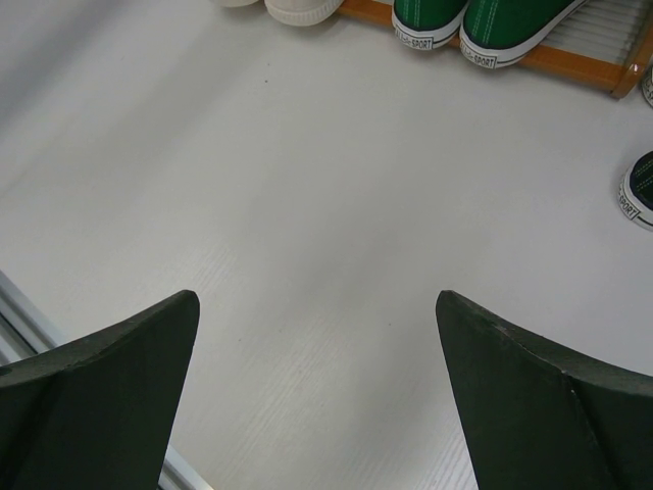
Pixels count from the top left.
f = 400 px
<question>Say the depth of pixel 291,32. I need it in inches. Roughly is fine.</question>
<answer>It's roughly 18 inches from the lens.</answer>
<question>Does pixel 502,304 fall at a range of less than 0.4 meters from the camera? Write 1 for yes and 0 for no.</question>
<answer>1</answer>
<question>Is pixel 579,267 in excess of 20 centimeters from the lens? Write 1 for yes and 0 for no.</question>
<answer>1</answer>
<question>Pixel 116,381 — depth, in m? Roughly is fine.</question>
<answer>That's 0.09 meters.</answer>
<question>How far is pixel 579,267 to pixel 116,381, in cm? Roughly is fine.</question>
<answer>Close to 34 centimeters.</answer>
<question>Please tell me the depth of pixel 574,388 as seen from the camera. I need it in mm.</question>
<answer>Looks like 69 millimeters.</answer>
